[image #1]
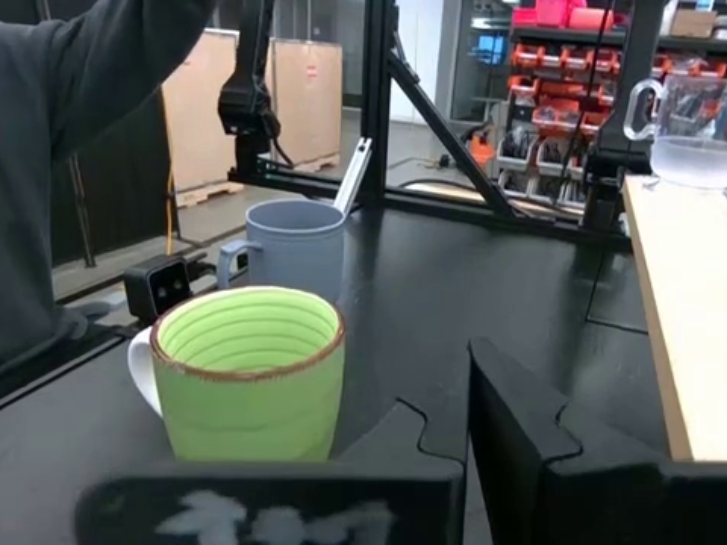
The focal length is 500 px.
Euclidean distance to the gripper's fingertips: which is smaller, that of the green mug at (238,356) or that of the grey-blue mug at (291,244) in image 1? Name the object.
The green mug.
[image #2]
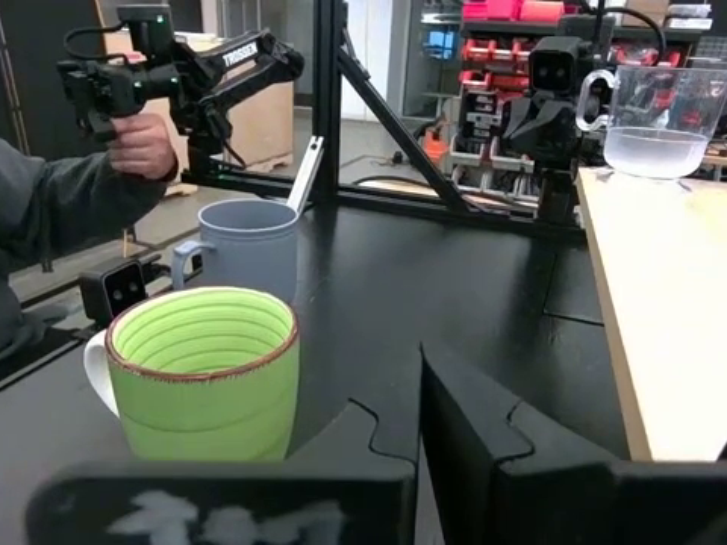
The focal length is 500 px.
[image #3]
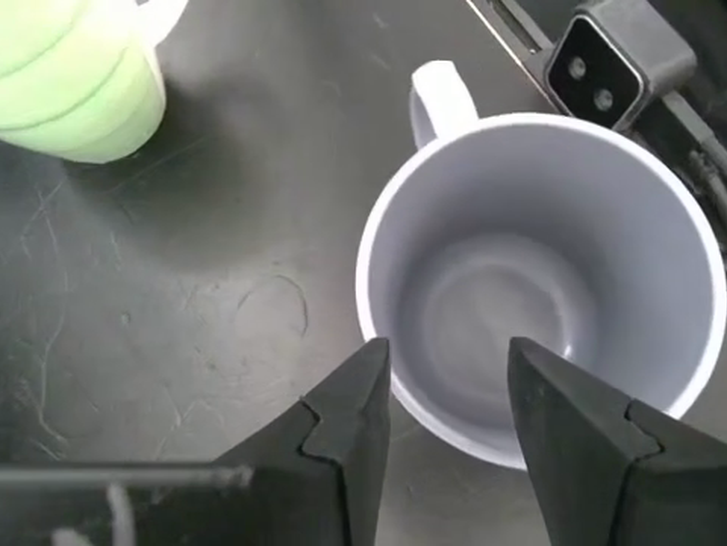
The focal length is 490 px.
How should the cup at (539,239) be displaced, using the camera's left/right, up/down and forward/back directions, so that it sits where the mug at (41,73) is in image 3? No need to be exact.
168 mm left, 52 mm up, 29 mm back.
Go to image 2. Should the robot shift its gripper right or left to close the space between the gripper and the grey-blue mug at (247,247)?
Left.
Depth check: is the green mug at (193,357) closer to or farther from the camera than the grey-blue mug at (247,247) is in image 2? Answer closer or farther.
Closer.
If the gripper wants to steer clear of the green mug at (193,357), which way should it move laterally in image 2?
Right.
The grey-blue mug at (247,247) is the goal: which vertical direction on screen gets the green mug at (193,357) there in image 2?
Up.
